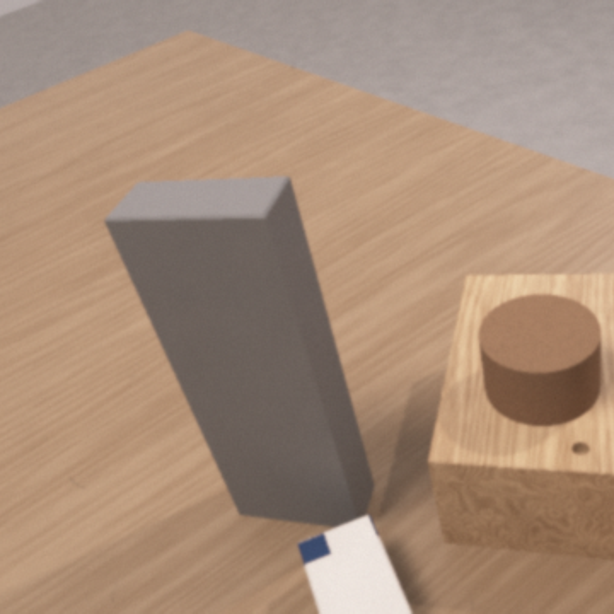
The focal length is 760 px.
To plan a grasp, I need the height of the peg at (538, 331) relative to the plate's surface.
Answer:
2.6 cm.
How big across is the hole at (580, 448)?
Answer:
0.6 cm.
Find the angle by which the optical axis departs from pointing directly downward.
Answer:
53 degrees.
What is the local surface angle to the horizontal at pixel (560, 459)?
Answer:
1 degree.
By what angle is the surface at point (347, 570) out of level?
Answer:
0 degrees.
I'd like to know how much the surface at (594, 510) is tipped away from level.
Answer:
90 degrees.
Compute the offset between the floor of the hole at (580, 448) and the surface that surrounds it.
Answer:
0.5 cm.
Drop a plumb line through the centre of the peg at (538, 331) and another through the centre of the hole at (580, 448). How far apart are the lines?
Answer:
3.3 cm.
